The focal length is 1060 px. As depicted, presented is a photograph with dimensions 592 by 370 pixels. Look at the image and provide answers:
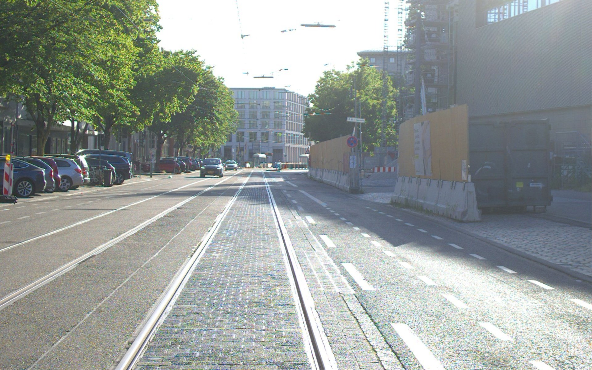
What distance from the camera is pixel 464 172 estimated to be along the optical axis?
94.4 ft

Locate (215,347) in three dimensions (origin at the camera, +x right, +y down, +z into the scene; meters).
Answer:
(-0.63, 1.33, 8.55)

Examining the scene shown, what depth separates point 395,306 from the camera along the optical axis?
11.1 m

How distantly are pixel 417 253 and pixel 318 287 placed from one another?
5.47m

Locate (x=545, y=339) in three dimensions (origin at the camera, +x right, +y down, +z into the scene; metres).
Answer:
(2.24, 1.40, 9.42)

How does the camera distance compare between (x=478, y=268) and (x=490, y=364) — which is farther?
(x=478, y=268)

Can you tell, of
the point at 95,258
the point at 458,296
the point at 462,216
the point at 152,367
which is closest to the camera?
the point at 152,367

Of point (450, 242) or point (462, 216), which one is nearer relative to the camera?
point (450, 242)

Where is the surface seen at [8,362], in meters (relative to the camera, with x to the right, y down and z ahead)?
(-2.07, 1.31, 7.68)

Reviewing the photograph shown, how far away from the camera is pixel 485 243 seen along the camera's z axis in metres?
20.2

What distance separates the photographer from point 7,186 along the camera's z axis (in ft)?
125

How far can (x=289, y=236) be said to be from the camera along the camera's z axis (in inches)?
804

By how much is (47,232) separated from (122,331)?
11430 mm

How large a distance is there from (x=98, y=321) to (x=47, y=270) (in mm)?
4292

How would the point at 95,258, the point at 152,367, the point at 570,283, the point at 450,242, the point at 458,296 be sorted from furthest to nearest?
the point at 450,242, the point at 95,258, the point at 570,283, the point at 458,296, the point at 152,367

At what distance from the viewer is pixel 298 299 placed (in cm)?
1144

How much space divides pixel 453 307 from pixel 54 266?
560cm

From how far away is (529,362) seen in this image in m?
8.31

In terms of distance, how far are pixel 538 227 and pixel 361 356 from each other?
667 inches

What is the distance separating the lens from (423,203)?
115 ft

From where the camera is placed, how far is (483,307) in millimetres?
11391

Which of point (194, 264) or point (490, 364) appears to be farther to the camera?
point (194, 264)

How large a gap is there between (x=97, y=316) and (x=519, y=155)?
72.1 ft
